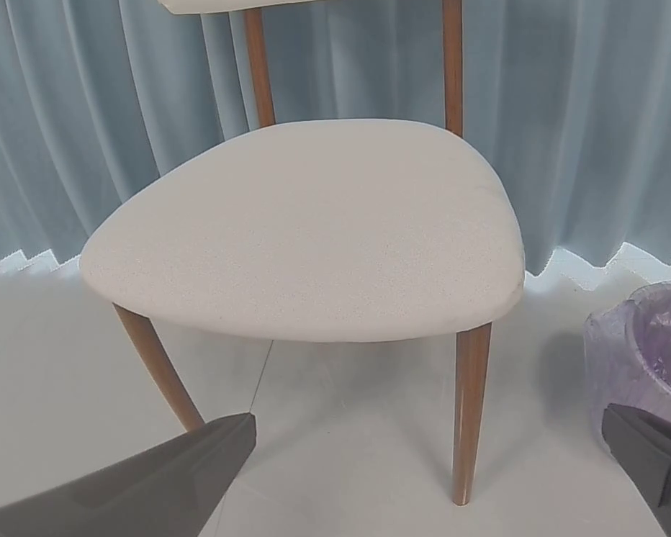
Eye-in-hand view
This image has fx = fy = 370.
(1) How far does the camera sit from the point at [231, 294], in cm? A rough figure will do. Digits only.
Solution: 27
(2) Which is closer: the point at [443, 181], the point at [147, 438]?
Solution: point at [443, 181]
(3) Okay, the point at [381, 173] versus the point at [131, 384]: which one's closer to the camera?
Solution: point at [381, 173]
(4) Find the real distance, not the image one, between the point at [147, 438] and the point at [258, 484]. [cm] A rough figure will do. Digits only.
Solution: 24
(5) Find the depth of the point at [258, 484]. [cm] A rough figure will do. Digits only.
Solution: 59
(6) Give the depth of the point at [322, 354] relative to the camera. [cm] A rough figure will do. Digits only.
Solution: 75
(7) What is the distance between the point at [381, 173] and the point at [443, 181], measured point to point, in cm? A rough figure will do. Digits only.
Solution: 6
